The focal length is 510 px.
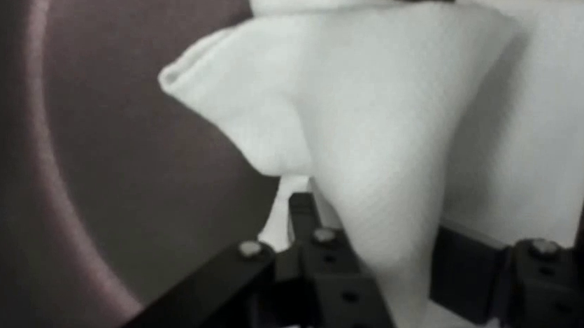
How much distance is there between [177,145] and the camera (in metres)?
0.180

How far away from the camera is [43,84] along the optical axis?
175 mm

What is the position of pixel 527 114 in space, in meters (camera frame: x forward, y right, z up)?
(0.146, 0.064, 0.014)

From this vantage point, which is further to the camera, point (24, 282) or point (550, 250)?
point (24, 282)

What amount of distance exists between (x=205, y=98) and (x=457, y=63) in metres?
0.071

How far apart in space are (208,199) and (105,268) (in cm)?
4.9

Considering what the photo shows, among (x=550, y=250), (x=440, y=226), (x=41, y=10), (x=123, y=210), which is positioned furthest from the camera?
(x=123, y=210)

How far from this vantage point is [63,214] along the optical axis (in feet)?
0.610

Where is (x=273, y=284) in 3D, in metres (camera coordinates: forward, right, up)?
(0.118, -0.004, -0.028)

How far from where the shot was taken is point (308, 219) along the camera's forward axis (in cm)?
14.1

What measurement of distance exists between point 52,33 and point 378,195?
12.3 cm

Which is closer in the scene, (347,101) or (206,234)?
(347,101)

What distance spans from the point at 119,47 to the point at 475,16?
11.2 centimetres

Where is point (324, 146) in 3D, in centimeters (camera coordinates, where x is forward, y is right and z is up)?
(13.8, 0.9, 0.5)

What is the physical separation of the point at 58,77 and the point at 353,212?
115 millimetres

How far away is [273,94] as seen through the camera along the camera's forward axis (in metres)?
0.147

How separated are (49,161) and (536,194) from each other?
0.161 meters

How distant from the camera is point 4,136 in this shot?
0.172 meters

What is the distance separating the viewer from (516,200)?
0.153m

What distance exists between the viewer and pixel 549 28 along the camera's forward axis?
0.140 m

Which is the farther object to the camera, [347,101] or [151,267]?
[151,267]

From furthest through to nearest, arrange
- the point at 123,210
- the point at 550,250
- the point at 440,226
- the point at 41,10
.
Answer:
1. the point at 123,210
2. the point at 41,10
3. the point at 440,226
4. the point at 550,250

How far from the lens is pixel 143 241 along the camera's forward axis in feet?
0.626
